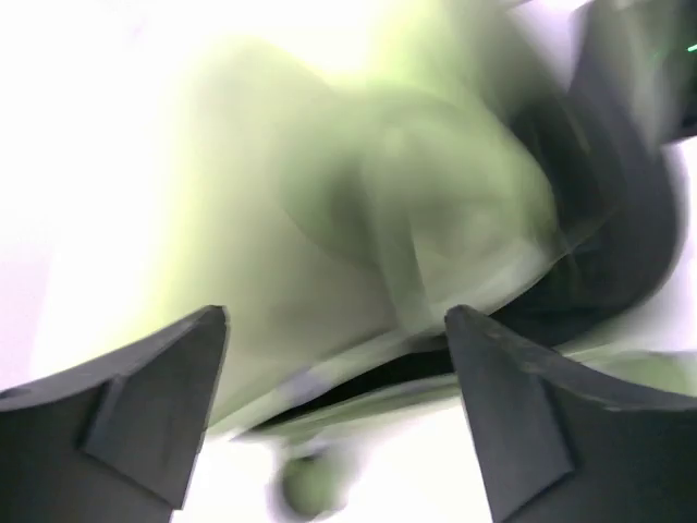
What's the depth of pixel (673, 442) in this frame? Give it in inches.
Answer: approximately 2.0 inches
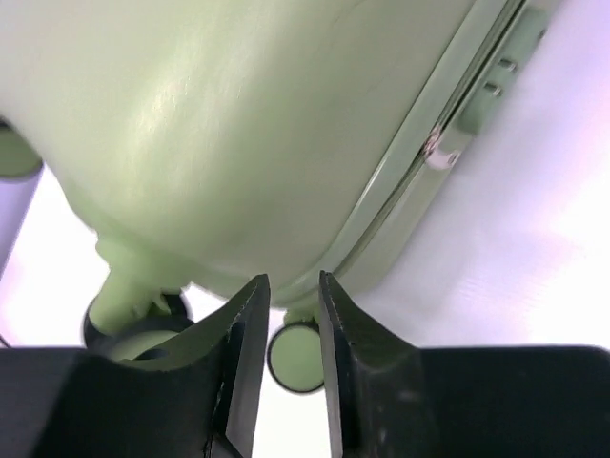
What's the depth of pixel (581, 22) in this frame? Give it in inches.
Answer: approximately 11.4 inches
